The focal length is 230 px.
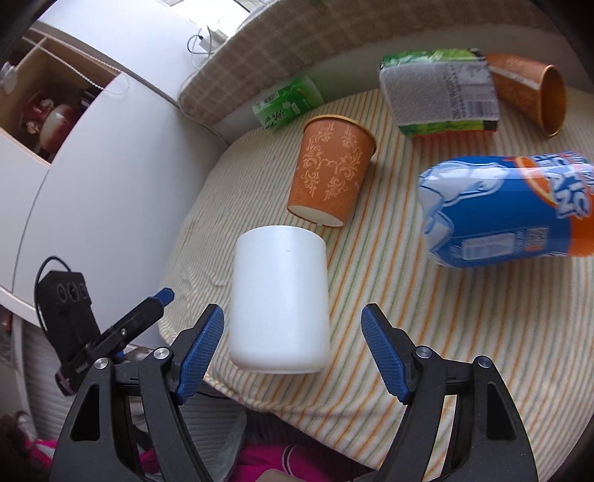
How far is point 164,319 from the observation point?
357 mm

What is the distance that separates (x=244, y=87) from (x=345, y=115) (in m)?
0.243

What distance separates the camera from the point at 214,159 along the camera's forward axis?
0.582 m

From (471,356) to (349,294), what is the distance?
0.106m

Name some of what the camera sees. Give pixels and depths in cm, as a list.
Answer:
- orange paper cup (330, 170): 16.8 cm
- white cup (280, 300): 12.5 cm

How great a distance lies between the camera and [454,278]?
0.124 meters

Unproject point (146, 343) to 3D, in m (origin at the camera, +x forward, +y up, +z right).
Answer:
(0.410, -0.223, -0.334)

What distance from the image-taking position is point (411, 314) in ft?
0.445

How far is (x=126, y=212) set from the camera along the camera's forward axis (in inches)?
16.65

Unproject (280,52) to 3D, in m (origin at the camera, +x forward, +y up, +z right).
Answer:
(0.278, 0.322, -0.019)

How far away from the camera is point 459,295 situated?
118 mm

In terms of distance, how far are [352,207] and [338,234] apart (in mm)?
29

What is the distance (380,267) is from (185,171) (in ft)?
1.776

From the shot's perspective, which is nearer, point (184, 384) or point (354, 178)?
point (184, 384)

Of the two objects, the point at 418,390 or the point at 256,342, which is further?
the point at 256,342

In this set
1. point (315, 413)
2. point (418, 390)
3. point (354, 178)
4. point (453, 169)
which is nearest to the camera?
point (418, 390)

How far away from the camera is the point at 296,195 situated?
0.588 feet

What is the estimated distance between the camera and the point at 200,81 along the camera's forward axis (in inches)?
14.70
